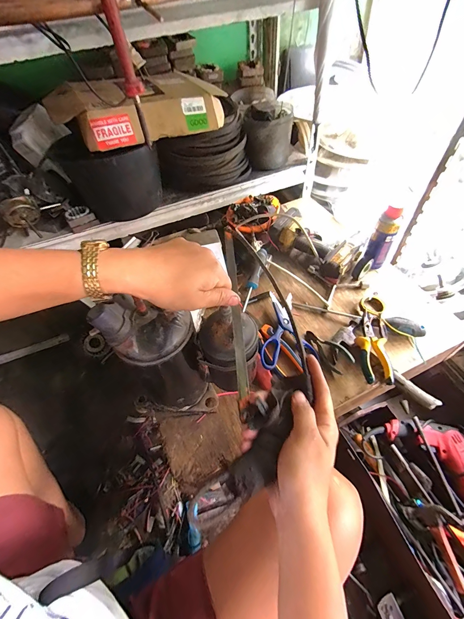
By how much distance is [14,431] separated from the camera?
520mm

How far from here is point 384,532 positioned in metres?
0.58

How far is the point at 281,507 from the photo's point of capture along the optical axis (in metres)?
0.25

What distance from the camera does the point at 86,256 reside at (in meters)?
0.26

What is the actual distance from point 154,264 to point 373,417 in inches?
29.14

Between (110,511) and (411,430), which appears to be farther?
(110,511)

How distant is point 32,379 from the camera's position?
933mm

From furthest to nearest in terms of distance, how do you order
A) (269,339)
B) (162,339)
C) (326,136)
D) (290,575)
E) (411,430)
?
(326,136) → (411,430) → (269,339) → (162,339) → (290,575)

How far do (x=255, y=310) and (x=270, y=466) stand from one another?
427mm

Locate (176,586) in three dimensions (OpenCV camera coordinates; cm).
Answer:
(-7.7, 38.5, 39.3)

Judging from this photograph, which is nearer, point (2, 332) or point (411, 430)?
point (411, 430)

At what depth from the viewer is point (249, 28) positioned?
2.896ft

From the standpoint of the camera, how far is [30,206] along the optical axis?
683 millimetres

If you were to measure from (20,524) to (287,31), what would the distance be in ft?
4.75

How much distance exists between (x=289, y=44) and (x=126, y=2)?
0.83 metres

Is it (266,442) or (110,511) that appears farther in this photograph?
(110,511)

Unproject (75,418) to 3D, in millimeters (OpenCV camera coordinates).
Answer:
(-478, 334, 863)

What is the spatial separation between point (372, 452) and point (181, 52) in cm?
118.2

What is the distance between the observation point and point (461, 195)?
0.88 meters

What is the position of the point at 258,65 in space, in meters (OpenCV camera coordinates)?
(0.081, -0.759, 0.877)

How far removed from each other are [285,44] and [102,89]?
722 mm

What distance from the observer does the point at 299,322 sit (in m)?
0.64

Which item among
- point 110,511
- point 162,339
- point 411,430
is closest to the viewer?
point 162,339
